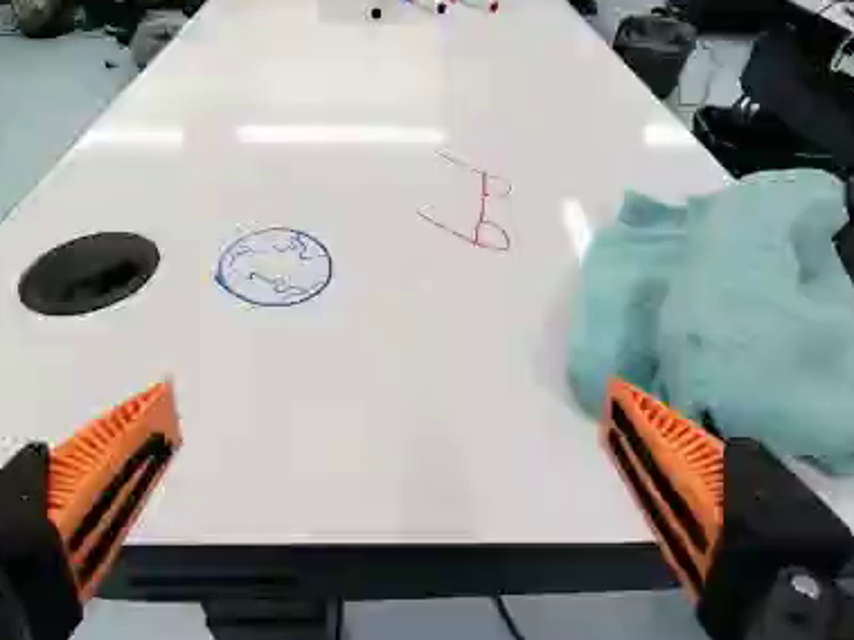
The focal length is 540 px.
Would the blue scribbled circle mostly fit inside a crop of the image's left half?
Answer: yes
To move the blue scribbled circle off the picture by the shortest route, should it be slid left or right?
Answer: left
